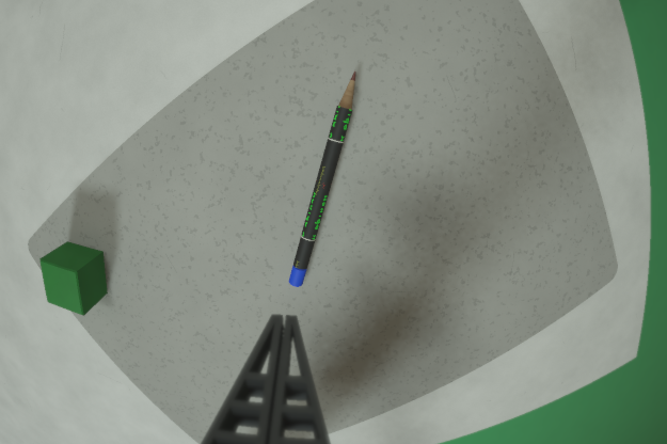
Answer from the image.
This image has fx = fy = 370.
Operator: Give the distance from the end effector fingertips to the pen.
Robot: 13.9 centimeters
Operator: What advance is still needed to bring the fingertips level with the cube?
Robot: 9.0 centimeters
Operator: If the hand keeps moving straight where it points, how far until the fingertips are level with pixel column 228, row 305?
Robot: 11.5 centimeters
